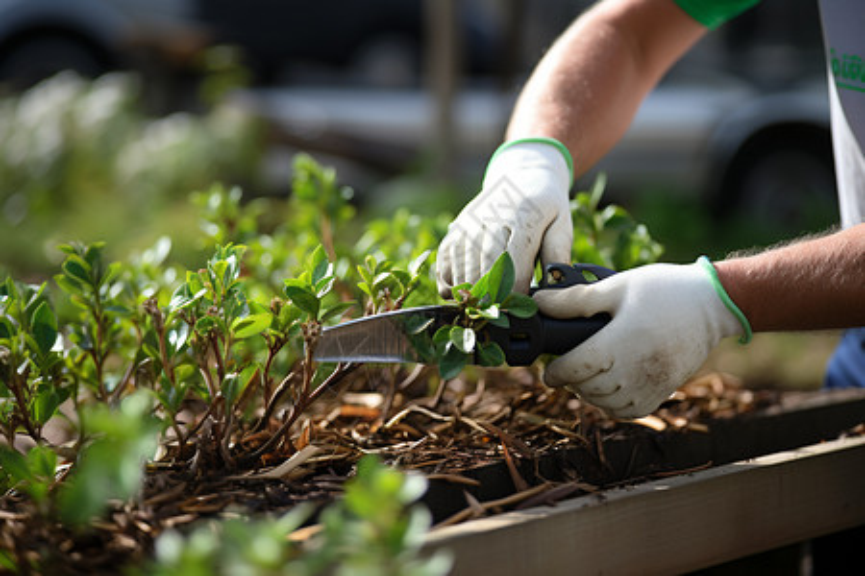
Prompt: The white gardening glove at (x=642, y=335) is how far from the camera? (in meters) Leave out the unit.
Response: 1.24

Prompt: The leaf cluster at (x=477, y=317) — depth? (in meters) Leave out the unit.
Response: 1.20

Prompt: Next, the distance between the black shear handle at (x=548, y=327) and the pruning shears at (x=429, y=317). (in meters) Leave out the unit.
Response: 0.11

